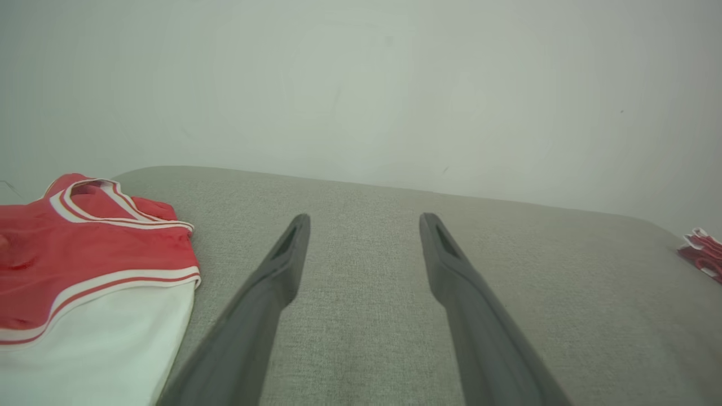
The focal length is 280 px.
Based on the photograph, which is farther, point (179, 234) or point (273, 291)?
point (179, 234)

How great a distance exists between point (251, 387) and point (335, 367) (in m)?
0.150

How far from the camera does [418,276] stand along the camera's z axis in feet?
0.903

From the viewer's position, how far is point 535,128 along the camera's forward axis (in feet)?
2.020

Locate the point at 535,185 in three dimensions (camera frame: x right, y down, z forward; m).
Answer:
(0.437, -0.073, 0.681)

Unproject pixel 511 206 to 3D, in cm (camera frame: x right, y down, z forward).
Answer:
(26.4, -1.4, 48.1)

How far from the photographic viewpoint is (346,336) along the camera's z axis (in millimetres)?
213

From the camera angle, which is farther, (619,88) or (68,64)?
(619,88)

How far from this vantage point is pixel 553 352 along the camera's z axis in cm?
22.5

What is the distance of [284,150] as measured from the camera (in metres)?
0.612

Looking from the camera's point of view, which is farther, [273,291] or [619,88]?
[619,88]

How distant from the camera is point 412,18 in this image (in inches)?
20.11

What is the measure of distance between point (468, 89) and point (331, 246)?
1.578 ft

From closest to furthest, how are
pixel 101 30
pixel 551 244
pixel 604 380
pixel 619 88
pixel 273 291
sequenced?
pixel 273 291
pixel 604 380
pixel 551 244
pixel 101 30
pixel 619 88

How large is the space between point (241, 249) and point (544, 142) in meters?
0.685

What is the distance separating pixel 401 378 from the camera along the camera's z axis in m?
0.194

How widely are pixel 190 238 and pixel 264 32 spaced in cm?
43.4

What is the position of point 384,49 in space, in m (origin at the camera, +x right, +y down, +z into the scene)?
(0.044, -0.324, 0.532)

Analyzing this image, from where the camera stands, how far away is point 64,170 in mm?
603

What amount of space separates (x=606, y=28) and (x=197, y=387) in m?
0.824

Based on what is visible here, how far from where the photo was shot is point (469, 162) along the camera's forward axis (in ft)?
2.121

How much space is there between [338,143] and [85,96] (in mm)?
537

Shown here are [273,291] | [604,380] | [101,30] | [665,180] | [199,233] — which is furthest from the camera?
[665,180]
